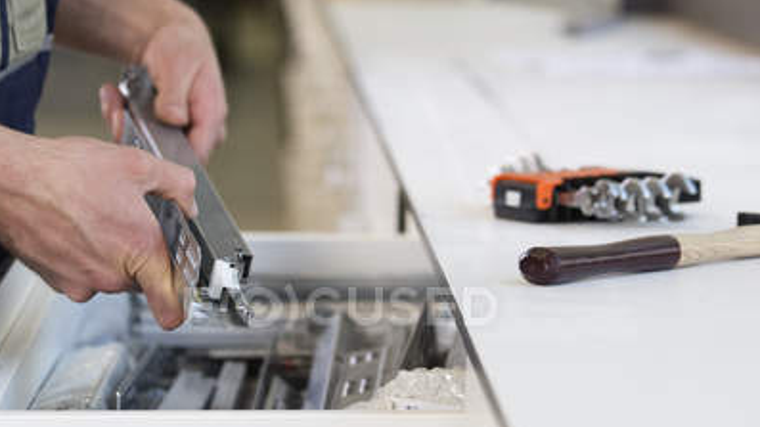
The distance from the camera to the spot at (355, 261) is 78.9 in.
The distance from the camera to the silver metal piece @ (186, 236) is 60.8 in.
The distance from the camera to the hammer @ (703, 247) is 62.4 in.
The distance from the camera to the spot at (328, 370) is 72.3 in.
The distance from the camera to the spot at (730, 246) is 62.9 in.
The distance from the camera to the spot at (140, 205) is 61.4 in.
